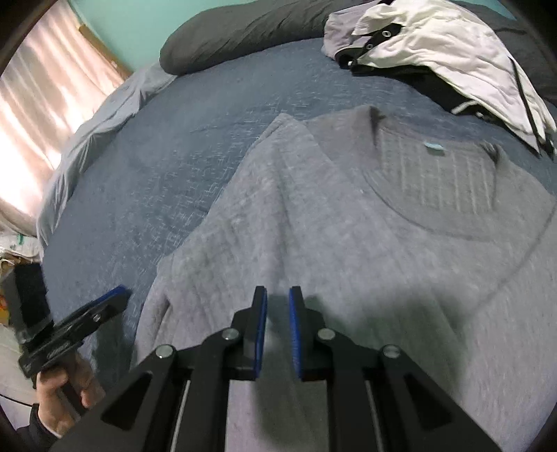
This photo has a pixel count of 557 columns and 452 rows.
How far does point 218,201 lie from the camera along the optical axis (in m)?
0.203

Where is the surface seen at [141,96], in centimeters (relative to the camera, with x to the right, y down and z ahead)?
(-60.9, -63.5, 64.6)

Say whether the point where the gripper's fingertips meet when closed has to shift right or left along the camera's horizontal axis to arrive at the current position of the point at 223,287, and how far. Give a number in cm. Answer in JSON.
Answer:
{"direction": "left", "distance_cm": 4.3}

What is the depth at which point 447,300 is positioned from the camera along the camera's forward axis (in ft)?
0.345

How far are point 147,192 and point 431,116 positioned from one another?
411 mm

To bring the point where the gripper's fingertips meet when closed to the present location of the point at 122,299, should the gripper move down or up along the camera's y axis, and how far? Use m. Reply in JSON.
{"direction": "down", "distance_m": 0.033}

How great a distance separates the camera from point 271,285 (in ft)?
0.485

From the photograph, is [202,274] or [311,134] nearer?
[202,274]

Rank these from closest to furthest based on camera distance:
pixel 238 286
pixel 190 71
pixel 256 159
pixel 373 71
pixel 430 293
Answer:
pixel 430 293 → pixel 238 286 → pixel 256 159 → pixel 373 71 → pixel 190 71

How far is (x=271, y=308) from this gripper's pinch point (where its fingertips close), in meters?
0.016

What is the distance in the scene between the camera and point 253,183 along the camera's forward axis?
187 millimetres

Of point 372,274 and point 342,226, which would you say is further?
point 342,226

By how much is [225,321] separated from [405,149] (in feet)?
0.735

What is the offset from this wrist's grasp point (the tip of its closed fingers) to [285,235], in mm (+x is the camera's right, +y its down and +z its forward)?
(4, -39, 34)

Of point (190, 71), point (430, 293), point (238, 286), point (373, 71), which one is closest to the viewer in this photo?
point (430, 293)

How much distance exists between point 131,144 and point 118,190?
210 mm

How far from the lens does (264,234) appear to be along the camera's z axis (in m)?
0.164

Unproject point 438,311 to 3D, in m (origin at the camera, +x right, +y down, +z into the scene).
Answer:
(0.103, 0.046, 0.104)

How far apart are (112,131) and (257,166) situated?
0.857m

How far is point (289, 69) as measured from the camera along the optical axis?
0.318m

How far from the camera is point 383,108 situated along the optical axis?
203mm

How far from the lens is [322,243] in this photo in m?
0.155

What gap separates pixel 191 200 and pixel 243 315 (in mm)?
181

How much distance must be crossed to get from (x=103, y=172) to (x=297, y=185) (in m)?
0.629

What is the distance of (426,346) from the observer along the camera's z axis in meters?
0.097

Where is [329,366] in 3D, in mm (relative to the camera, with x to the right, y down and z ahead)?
(17, 43, 62)

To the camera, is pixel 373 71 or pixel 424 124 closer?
pixel 424 124
